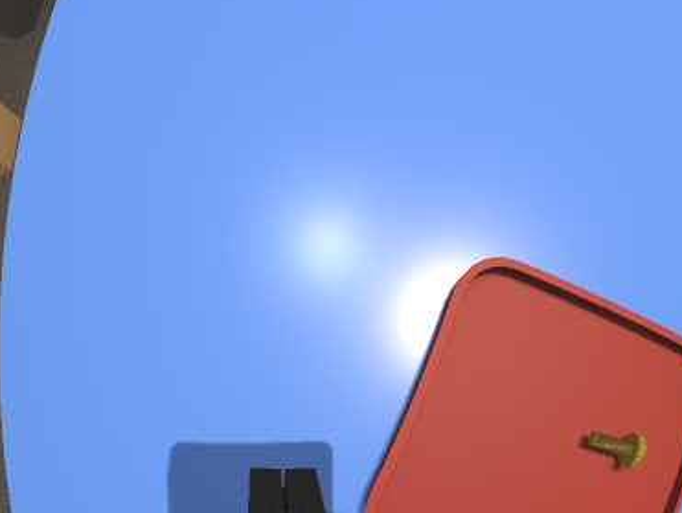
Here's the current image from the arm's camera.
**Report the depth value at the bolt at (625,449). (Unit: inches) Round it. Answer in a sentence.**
From the viewpoint of this photo, the bolt at (625,449) is 5 inches away.

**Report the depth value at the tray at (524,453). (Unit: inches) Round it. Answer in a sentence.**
From the viewpoint of this photo, the tray at (524,453) is 6 inches away.

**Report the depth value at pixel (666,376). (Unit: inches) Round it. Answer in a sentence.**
From the viewpoint of this photo, pixel (666,376) is 6 inches away.

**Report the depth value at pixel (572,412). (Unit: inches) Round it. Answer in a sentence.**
From the viewpoint of this photo, pixel (572,412) is 6 inches away.

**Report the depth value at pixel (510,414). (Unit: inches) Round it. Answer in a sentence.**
From the viewpoint of this photo, pixel (510,414) is 6 inches away.

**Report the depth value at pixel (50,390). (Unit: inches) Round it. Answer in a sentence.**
From the viewpoint of this photo, pixel (50,390) is 6 inches away.

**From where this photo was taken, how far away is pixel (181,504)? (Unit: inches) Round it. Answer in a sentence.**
The estimated depth of pixel (181,504) from the camera is 6 inches.

